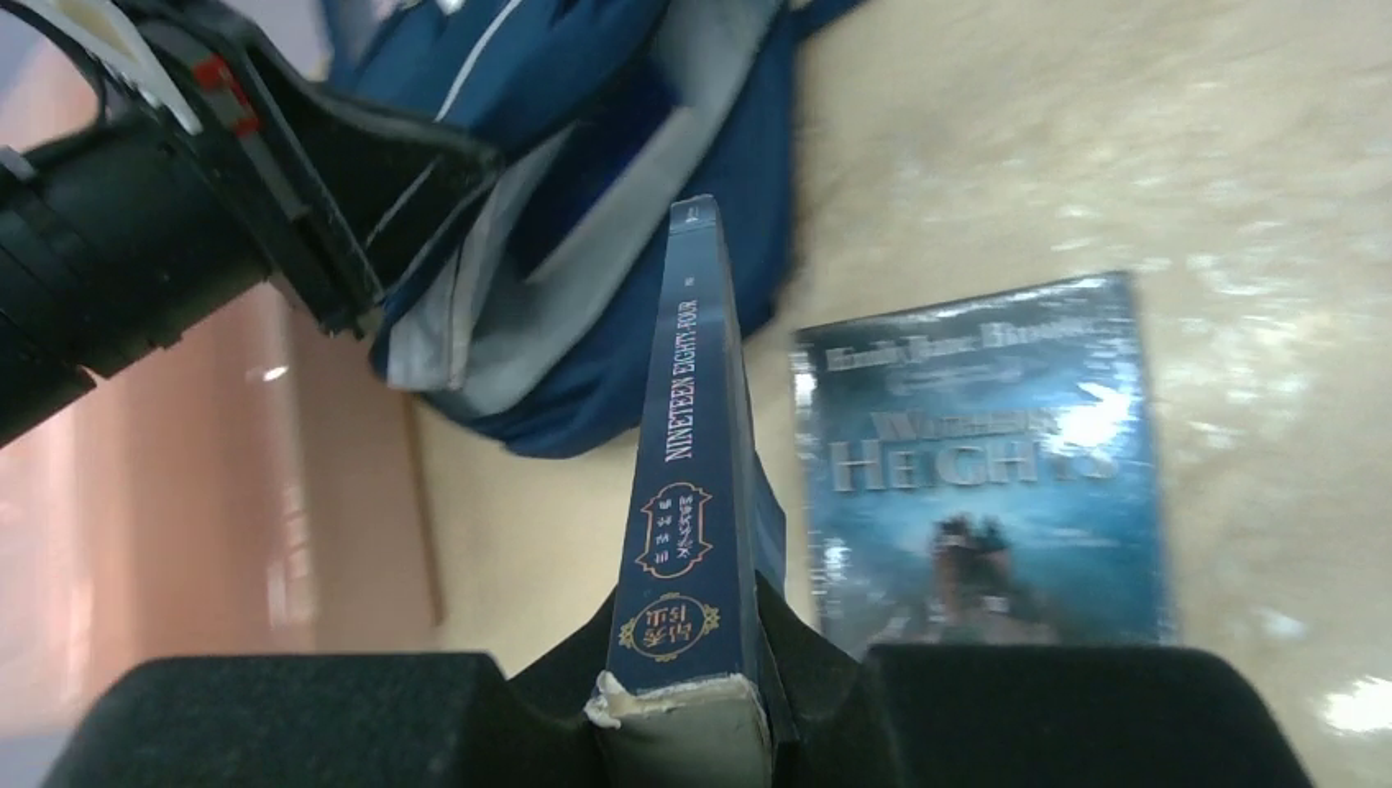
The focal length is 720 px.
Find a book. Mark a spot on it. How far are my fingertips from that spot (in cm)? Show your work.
Where the fingertips would meet: pixel (697, 579), depth: about 14.6 cm
Book: pixel (979, 452), depth: about 31.2 cm
Ahead = object depth - fingertip depth = 31.2 - 14.6 = 16.6 cm
Right of the fingertips: about 12.1 cm
Down from the fingertips: about -1.4 cm
Distance = sqrt(ahead^2 + right^2 + down^2) = sqrt(16.6^2 + 12.1^2 + (-1.4)^2) = 20.6 cm
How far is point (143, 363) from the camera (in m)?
0.404
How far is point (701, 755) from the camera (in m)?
0.074
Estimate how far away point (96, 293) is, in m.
0.186
